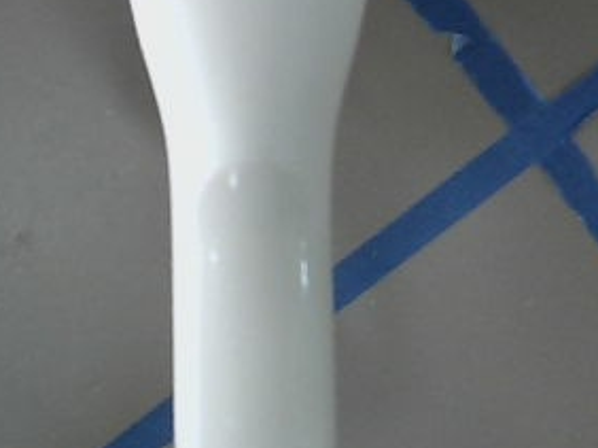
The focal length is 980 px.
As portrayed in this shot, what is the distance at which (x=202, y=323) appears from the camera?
0.143m

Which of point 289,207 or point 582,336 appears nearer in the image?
point 289,207

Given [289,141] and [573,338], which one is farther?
[573,338]

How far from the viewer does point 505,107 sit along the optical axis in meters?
0.224

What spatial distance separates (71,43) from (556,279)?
0.413 feet

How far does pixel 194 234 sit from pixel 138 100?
0.264 ft

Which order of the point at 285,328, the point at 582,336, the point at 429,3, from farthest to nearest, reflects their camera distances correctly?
the point at 582,336, the point at 429,3, the point at 285,328

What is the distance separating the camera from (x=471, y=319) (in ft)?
0.795

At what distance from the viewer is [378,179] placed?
22.8 cm

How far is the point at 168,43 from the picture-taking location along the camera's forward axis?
14.4cm

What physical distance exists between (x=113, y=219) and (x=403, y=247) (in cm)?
6.8

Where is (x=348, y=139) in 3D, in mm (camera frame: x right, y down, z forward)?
(11, -19, 224)

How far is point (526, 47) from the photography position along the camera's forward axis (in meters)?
0.221

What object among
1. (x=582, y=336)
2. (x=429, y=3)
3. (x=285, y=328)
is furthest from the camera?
(x=582, y=336)

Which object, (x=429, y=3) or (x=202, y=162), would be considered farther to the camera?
(x=429, y=3)

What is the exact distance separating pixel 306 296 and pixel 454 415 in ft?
0.390

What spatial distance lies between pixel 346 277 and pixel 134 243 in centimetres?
5.1

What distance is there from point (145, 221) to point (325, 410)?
3.69 inches

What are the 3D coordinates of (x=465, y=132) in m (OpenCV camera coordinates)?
(0.037, -0.021, 0.226)

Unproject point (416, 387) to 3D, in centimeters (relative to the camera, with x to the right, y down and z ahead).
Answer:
(2.8, 4.0, 24.7)

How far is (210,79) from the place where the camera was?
5.54 inches

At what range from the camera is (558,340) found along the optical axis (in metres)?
0.246

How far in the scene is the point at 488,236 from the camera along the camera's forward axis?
0.772 ft
